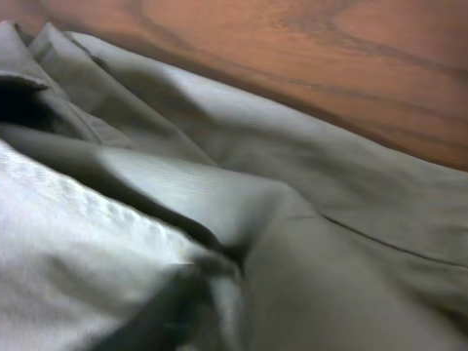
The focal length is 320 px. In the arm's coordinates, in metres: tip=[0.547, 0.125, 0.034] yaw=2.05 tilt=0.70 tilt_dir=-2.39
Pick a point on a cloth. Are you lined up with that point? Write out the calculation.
Cloth: at (132, 171)
Going straight down, the gripper lands at: (266, 283)
Gap right in the image ~ -0.049 m
Gap up in the image ~ 0.041 m
Image right, in the arm's axes = (cos(yaw), sin(yaw)) = (cos(2.05), sin(2.05)) = (-0.461, 0.887)
Image up, in the arm's axes = (-sin(yaw), cos(yaw)) = (-0.887, -0.461)
Move = gap right * image right + gap up * image up = -0.049 * (-0.461, 0.887) + 0.041 * (-0.887, -0.461) = (-0.014, -0.062) m
Target = tip + move = (0.547, 0.125) + (-0.014, -0.062) = (0.533, 0.063) m
Distance to move = sqrt((-0.014)**2 + (-0.062)**2) = 0.064 m
Lined up (within 0.02 m)? 0.064 >= 0.02, so no
